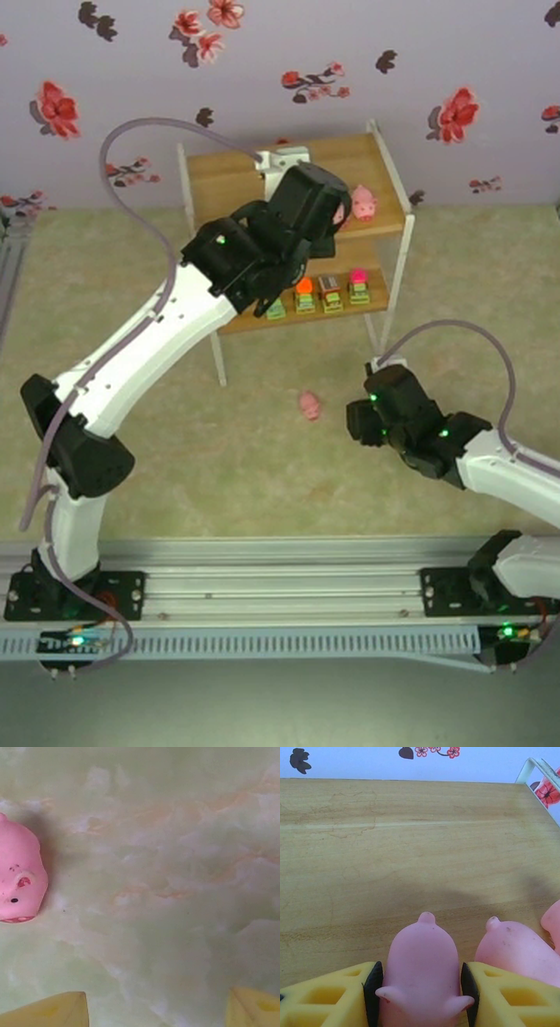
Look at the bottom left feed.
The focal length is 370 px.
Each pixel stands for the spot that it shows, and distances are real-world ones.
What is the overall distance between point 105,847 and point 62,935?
4.7 cm

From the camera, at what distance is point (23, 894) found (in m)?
0.17

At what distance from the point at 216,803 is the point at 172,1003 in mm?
95

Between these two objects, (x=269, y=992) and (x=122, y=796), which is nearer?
(x=269, y=992)

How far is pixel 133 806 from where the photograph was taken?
0.615ft

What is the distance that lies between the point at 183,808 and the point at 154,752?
0.04 metres

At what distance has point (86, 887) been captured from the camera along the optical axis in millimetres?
184

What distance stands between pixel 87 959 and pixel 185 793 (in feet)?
0.30

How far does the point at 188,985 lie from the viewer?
166mm

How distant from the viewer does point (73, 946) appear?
179mm

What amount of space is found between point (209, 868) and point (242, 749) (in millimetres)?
64

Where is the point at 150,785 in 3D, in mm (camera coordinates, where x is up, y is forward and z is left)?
(52, 188, -6)

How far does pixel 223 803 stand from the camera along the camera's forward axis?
7.04 inches

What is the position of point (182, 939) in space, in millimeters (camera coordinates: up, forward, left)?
(-23, 170, -19)

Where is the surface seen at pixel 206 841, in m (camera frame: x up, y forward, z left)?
(0.022, 0.177, -0.032)

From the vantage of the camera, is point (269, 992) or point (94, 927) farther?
point (94, 927)

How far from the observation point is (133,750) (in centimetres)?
19.4

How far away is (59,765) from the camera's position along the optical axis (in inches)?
7.89

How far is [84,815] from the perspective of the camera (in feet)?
0.63

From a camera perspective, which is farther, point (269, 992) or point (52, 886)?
point (52, 886)

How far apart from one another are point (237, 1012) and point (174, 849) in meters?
0.11
